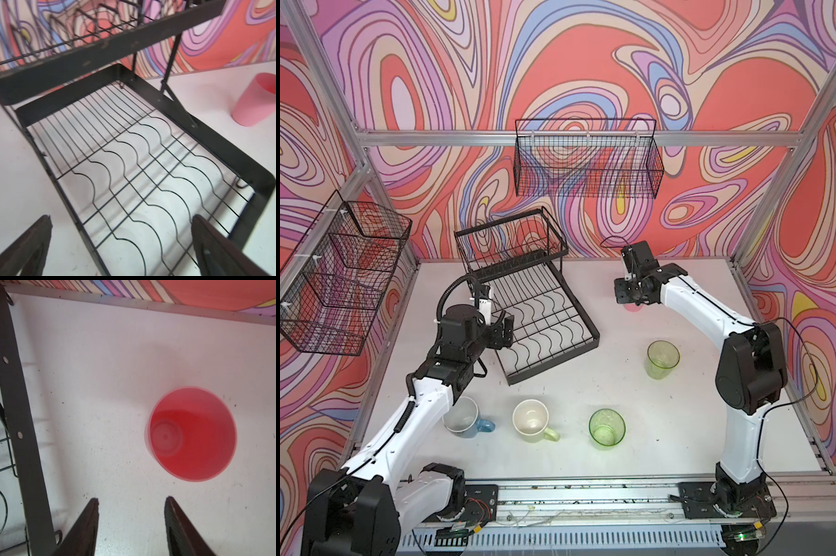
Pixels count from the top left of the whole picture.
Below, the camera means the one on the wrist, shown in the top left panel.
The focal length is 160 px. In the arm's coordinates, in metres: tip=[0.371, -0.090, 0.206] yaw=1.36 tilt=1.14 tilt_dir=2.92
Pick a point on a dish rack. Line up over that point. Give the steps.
Dish rack: pixel (234, 156)
Spot straight below the gripper: (115, 252)
Gap right in the picture ≈ 0.217 m
Gap up in the picture ≈ 0.131 m
Picture right, in the arm's axes = (cos(yaw), sin(yaw)) = (cos(1.36), sin(1.36)) = (0.209, 0.978)
Picture up, in the arm's axes = (-sin(yaw), cos(yaw)) = (-0.978, 0.209)
Move = gap right · picture right + gap up · picture up = 0.217 · (0.209, 0.978) + 0.131 · (-0.978, 0.209) = (-0.083, 0.240) m
Goal = tip + move = (0.371, -0.090) + (-0.083, 0.240) = (0.288, 0.150) m
Distance to move = √((-0.083)² + 0.240²) = 0.254 m
Already lined up (within 0.02 m)? 0.254 ≥ 0.02, so no
